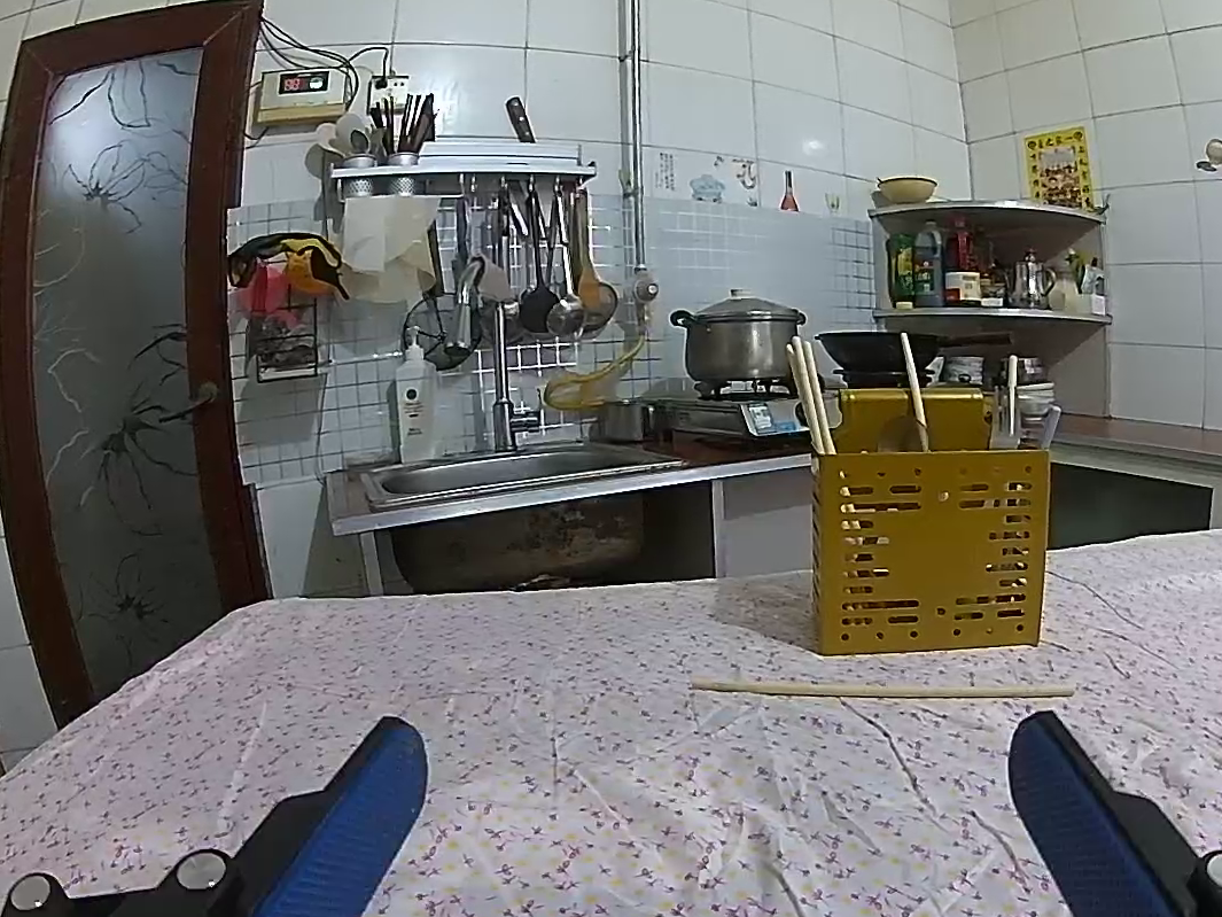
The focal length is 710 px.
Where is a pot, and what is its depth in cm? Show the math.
Pixel: (738, 346)
Endpoints: (684, 347), (799, 334)
Size in the image = sqrt((799 - 684)**2 + (347 - 334)**2) = 116 px
True size ~ 24.0 cm
Distance = focal length * true size / size in the image = 710 * 24.0 / 116 = 146.9 cm
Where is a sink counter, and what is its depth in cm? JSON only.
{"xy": [508, 483], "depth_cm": 102.6}
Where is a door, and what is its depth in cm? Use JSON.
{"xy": [118, 346], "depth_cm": 106.7}
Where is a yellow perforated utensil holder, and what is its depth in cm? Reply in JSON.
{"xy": [929, 552], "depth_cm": 42.8}
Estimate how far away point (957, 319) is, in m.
2.056
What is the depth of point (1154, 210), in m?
1.663
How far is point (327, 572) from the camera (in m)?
1.388
